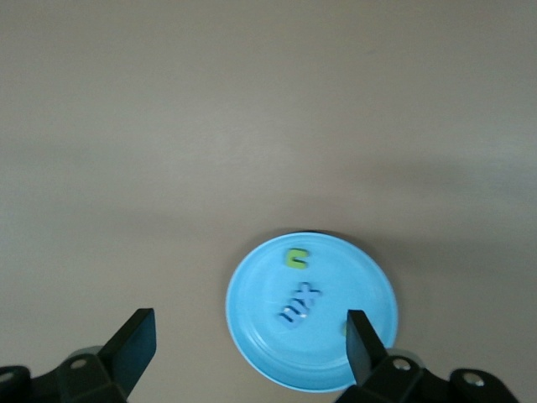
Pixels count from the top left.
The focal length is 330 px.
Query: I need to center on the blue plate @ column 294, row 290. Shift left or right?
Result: Right
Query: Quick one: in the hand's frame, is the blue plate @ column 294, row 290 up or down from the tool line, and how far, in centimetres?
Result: Down by 6.3 cm
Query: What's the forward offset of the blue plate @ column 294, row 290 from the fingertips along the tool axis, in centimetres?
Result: About 23.3 cm
